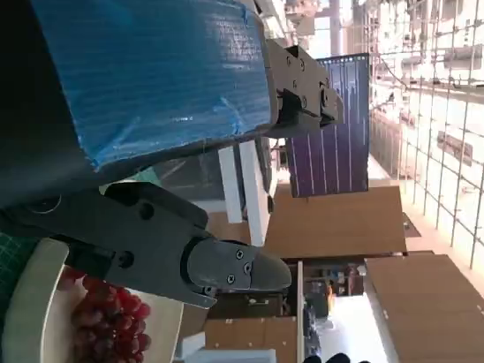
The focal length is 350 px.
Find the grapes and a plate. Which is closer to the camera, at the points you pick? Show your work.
Grapes: at (107, 336), depth: about 32.8 cm
Plate: at (26, 351), depth: about 22.8 cm
Depths: 22.8 < 32.8
Closer: plate
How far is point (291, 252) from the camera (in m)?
3.435
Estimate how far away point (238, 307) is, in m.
2.824
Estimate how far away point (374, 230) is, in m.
3.398
